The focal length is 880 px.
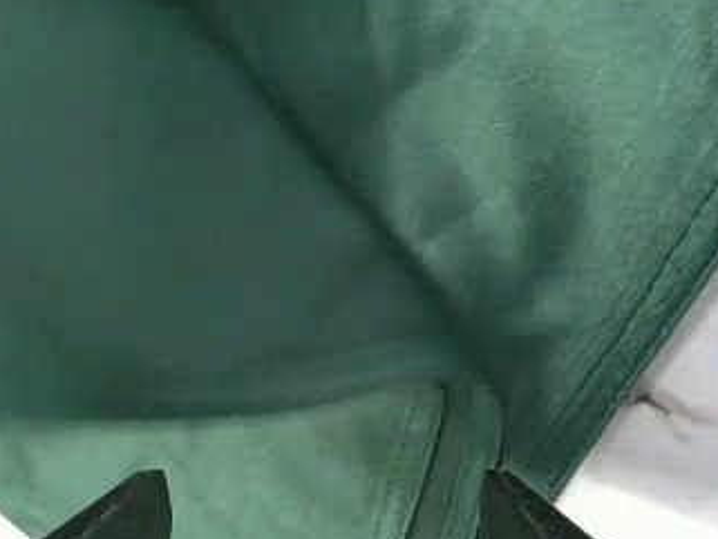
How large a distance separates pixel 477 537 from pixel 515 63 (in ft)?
0.300

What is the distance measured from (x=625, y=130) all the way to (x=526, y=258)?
2.5cm

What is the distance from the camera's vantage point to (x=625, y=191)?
13.0 centimetres

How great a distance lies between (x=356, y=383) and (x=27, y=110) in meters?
0.067

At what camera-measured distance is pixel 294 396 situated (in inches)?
5.75

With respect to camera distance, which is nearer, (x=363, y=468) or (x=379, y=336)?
(x=379, y=336)

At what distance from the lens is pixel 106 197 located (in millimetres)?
135

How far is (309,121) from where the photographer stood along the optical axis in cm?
15.3

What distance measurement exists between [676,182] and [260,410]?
0.073 m

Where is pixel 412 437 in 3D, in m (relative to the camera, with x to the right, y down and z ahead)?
(0.010, 0.033, 0.168)

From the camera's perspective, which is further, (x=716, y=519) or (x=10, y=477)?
(x=10, y=477)

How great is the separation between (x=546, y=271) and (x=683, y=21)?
0.041 m

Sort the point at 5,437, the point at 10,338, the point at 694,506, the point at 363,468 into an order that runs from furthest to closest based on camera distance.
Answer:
the point at 5,437
the point at 363,468
the point at 694,506
the point at 10,338

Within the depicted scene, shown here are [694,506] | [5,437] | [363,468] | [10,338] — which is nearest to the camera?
[10,338]

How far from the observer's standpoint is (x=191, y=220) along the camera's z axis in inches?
5.54

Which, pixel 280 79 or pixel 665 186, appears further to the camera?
pixel 280 79

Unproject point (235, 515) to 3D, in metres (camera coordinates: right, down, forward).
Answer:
(-0.030, 0.059, 0.207)

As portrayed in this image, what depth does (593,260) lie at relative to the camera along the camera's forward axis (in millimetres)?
135

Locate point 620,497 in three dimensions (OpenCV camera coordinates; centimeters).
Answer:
(4.6, 4.0, 15.1)

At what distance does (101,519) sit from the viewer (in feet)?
0.383

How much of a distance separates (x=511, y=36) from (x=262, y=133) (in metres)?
0.045

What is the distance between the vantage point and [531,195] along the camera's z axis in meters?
0.138

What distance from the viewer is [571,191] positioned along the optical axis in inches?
5.28
